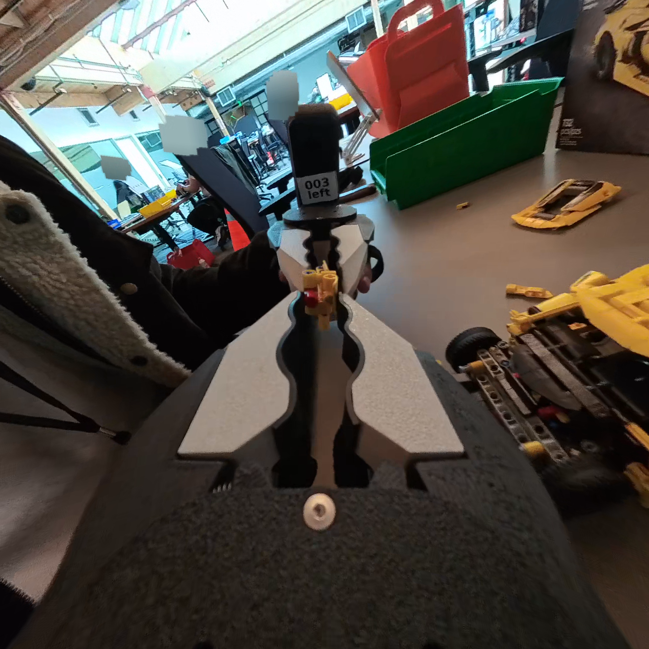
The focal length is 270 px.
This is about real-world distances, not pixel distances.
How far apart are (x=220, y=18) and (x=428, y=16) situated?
5.76m

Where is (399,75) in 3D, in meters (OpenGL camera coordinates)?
(0.233, 0.775, -0.848)

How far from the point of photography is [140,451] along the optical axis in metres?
0.06

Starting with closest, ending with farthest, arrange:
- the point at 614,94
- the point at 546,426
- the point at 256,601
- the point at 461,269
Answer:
the point at 256,601
the point at 546,426
the point at 461,269
the point at 614,94

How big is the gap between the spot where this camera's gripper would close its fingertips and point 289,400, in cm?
8.5

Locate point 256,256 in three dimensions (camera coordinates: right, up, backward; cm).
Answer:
(-9.4, 9.3, -37.5)

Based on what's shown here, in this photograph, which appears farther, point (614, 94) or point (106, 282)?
point (614, 94)

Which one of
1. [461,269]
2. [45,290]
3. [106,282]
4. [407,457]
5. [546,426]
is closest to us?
[407,457]

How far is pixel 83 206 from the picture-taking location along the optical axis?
0.989 ft

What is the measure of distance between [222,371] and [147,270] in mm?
309

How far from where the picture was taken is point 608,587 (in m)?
0.13

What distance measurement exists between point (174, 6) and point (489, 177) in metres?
6.71

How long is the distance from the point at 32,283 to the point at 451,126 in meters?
0.78

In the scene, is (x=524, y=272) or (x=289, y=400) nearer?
(x=289, y=400)

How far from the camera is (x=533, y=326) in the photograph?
19.0 centimetres

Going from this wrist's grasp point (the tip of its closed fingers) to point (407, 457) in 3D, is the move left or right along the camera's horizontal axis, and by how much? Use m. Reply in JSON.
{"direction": "right", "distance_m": 0.020}

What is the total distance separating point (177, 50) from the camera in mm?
4913

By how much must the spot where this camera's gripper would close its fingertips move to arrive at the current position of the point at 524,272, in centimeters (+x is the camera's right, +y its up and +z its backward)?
(21.9, 4.2, -14.5)

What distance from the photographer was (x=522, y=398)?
0.559 feet

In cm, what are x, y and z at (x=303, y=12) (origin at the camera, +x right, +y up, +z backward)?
(-37.5, 544.1, -475.1)

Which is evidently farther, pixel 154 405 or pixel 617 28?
pixel 617 28

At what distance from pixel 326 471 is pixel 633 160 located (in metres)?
0.56

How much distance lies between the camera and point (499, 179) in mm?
479

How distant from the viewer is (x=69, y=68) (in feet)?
14.43

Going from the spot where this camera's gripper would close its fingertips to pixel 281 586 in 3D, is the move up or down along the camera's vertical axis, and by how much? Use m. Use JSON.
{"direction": "down", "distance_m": 0.055}

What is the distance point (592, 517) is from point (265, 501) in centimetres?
19.6

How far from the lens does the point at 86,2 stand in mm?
3519
